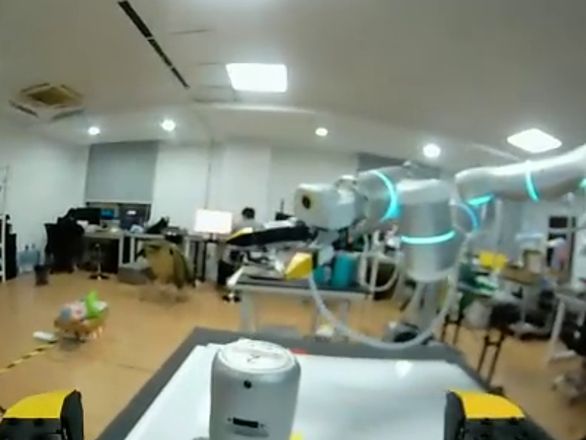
closer one (the spot at (175, 341), the spot at (229, 429)): spot at (229, 429)
depth order the spot at (94, 131) vs the spot at (298, 44) - farther: spot at (94, 131)
depth diff the spot at (517, 217) - the spot at (104, 66) (feet): 5.2
the spot at (371, 75) z-depth (feet): 9.3
the spot at (517, 217)–the spot at (175, 341) distance (feet): 16.8
